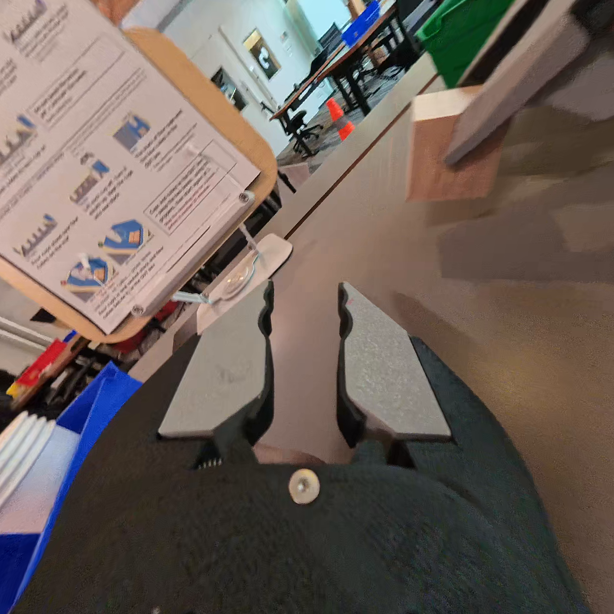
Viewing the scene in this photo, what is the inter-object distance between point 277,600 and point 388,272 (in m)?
0.234

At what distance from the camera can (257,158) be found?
0.333 metres

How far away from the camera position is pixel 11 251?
29.9 cm

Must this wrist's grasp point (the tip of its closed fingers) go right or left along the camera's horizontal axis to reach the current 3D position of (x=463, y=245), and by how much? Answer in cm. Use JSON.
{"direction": "right", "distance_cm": 12.5}

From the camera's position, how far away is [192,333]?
48.4 centimetres

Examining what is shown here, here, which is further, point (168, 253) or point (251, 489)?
point (168, 253)

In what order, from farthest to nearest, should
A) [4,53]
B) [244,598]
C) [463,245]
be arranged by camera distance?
[4,53] > [463,245] > [244,598]

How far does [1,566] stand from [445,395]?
0.450 m

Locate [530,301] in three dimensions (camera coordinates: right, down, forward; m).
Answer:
(0.131, -0.003, 0.152)

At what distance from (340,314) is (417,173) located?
11.6 cm

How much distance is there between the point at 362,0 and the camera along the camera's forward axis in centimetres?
453.0

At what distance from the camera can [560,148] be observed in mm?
202

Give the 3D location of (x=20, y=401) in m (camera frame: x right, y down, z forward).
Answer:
(-2.250, 0.742, 2.024)

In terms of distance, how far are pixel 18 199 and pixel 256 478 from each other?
43.2 centimetres

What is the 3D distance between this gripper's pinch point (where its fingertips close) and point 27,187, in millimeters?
371

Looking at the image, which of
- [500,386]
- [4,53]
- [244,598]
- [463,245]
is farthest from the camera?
[4,53]

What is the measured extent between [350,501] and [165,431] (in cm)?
4.6

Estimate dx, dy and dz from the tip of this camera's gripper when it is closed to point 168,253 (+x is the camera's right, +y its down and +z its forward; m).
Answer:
(-0.174, -0.053, 0.171)

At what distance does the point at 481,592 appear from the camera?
3.8 cm

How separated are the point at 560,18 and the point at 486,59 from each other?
72mm

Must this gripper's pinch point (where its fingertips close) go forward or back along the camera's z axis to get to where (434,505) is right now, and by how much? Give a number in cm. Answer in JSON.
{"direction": "back", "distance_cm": 10.5}

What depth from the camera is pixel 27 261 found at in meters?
0.303

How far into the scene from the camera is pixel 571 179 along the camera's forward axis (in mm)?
180

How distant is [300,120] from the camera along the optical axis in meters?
4.506

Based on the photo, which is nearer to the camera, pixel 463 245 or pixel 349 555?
pixel 349 555

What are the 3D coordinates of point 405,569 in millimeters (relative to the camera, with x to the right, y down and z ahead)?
(15, 41, 40)
